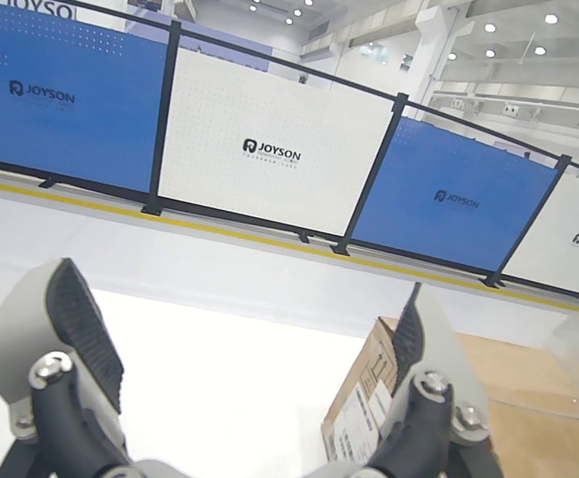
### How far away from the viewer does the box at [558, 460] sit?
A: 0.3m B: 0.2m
B

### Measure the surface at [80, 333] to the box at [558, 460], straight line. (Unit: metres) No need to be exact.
0.3m.

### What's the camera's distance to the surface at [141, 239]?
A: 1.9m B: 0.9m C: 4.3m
A

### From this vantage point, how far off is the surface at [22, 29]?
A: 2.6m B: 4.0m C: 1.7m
C

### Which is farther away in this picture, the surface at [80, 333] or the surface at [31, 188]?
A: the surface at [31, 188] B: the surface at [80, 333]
A

